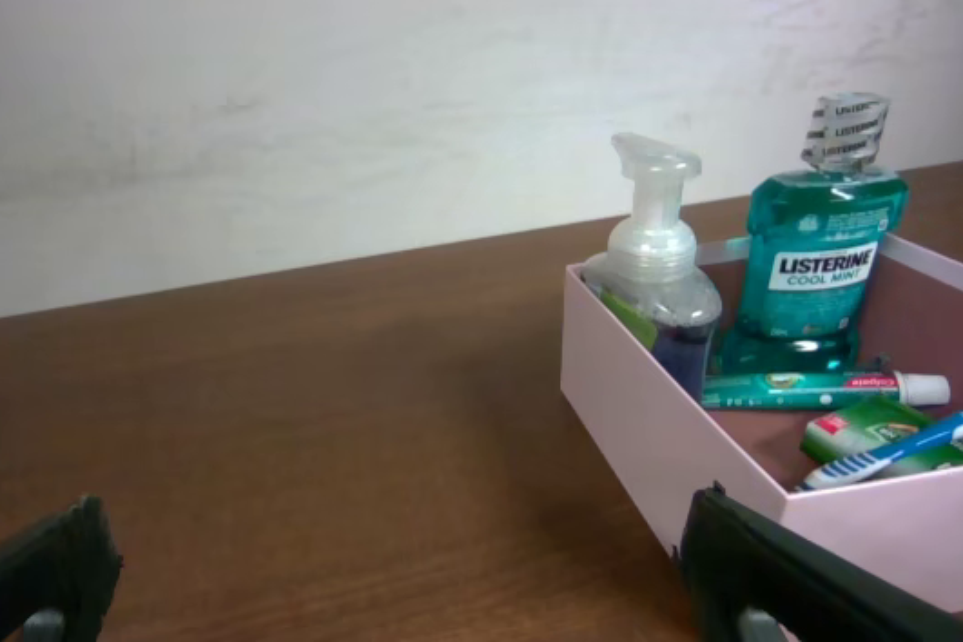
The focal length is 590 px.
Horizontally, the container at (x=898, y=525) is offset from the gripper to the right.
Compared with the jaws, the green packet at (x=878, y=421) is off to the right.
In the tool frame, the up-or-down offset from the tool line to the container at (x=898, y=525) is 3.2 inches down.
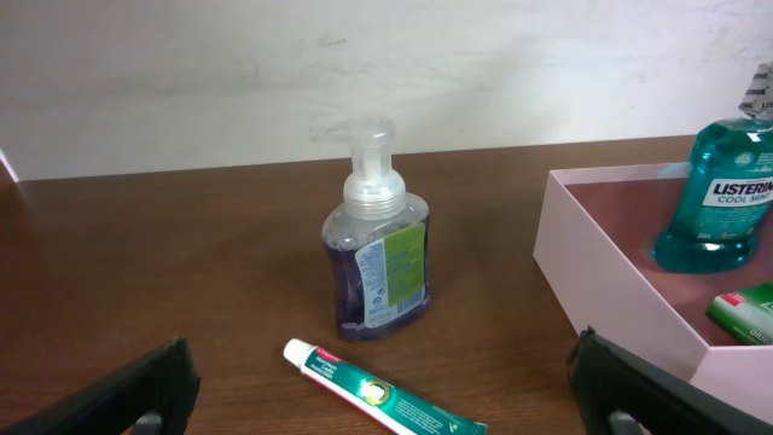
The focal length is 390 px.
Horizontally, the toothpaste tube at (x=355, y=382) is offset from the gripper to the left.
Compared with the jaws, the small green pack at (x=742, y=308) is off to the right.
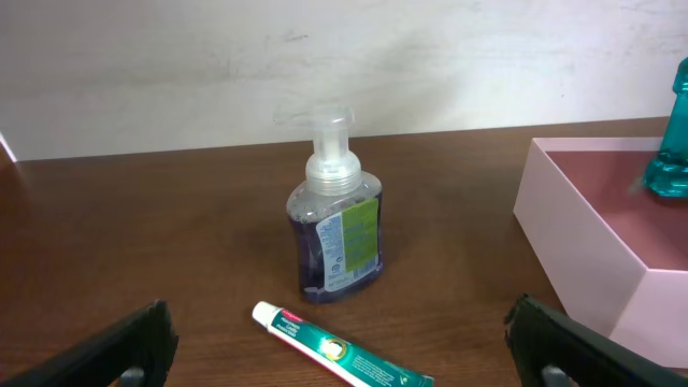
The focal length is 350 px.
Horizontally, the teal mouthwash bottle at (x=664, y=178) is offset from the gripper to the right.
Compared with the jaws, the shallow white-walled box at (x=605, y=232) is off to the right.
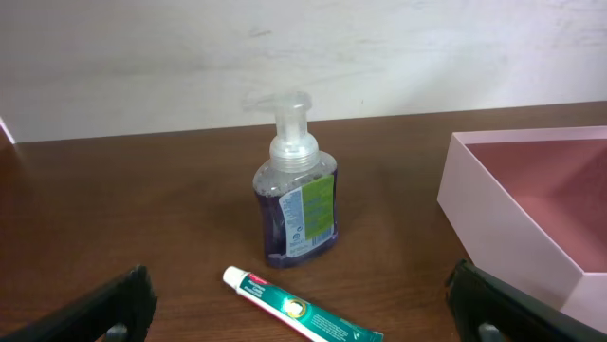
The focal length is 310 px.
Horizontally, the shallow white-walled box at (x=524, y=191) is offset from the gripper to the right.
